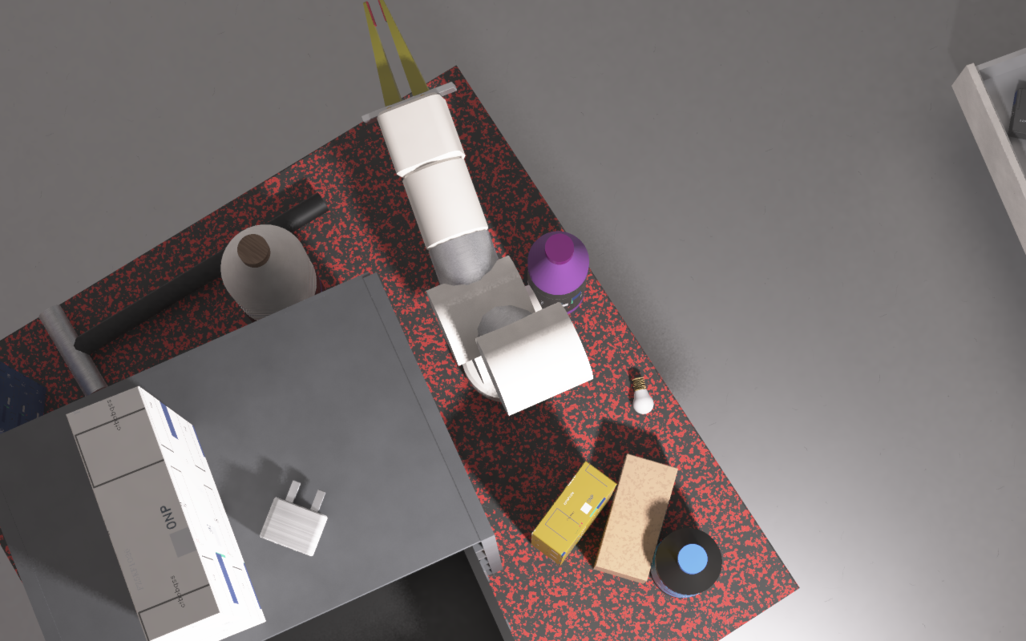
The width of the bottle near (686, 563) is 0.08 metres.
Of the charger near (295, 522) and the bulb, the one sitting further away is the bulb.
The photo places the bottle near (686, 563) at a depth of 1.84 metres.
